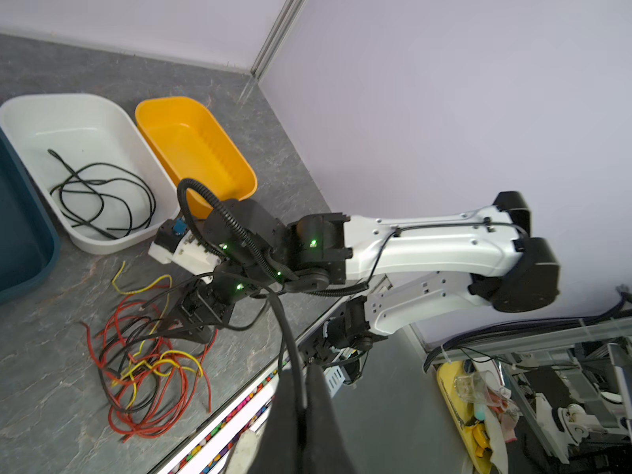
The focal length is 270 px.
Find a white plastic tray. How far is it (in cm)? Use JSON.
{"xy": [81, 125], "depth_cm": 46.3}
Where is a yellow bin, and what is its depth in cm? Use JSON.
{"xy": [194, 149], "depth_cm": 60.3}
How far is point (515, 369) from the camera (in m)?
1.058
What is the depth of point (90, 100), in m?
0.441
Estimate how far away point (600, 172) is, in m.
0.500
